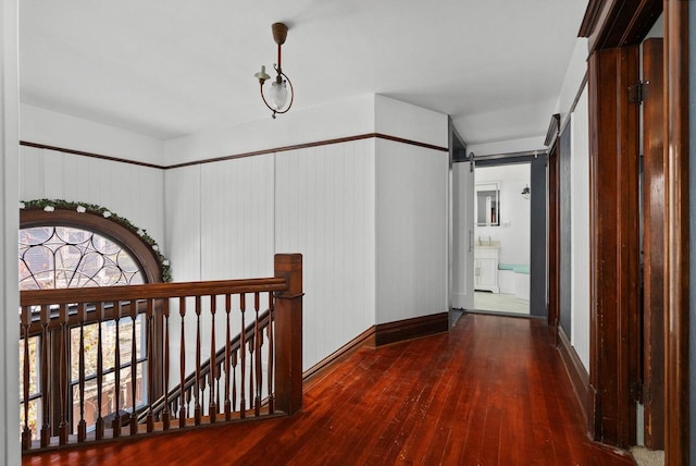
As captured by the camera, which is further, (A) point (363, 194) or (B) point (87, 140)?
(B) point (87, 140)

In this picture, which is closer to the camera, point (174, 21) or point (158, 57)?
point (174, 21)

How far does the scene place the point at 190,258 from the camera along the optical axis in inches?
191

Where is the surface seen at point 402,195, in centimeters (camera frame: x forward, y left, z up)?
(360, -58, 40)

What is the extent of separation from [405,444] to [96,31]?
323 centimetres

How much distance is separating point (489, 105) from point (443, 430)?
317 centimetres

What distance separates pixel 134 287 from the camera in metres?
1.71

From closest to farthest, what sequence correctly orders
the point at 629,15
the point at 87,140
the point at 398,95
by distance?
1. the point at 629,15
2. the point at 398,95
3. the point at 87,140

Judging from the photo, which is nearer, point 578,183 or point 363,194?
point 578,183

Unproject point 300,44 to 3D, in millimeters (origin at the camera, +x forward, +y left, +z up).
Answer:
(2482, 346, 1381)

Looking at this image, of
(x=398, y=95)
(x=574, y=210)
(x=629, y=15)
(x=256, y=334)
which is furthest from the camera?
(x=398, y=95)

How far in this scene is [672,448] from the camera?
81 centimetres

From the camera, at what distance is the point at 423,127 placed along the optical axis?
3.76 m

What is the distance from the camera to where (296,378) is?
2.05 m

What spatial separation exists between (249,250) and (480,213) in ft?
16.5

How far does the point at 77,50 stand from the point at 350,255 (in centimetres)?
280

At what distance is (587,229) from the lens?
2096mm

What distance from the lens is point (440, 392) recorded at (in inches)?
91.8

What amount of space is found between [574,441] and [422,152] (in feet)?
9.26

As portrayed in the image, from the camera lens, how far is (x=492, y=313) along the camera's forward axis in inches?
185

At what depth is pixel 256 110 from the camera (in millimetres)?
3877

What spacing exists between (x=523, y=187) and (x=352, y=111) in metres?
4.67

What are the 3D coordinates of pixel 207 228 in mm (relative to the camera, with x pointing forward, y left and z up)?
(4699, 1952, 68)
